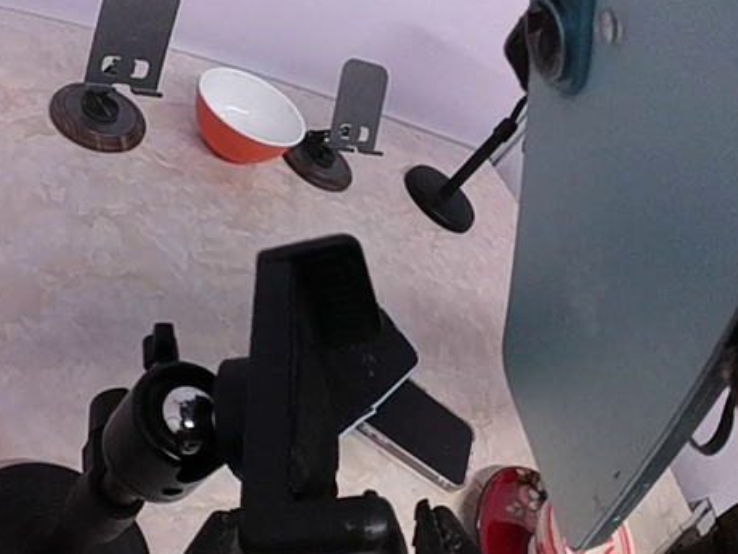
Camera distance of the teal phone @ [658, 187]?
=> 76 mm
From the camera's viewpoint, is the point at [562, 442] closer in than the point at [480, 448]? Write 1 for yes and 0 for no.
=> 1
Tell which is farther away: the orange bowl @ [252, 114] or the point at [109, 288].
=> the orange bowl @ [252, 114]
Tell me the distance from the viewpoint to the point at [464, 277].
=> 681 mm
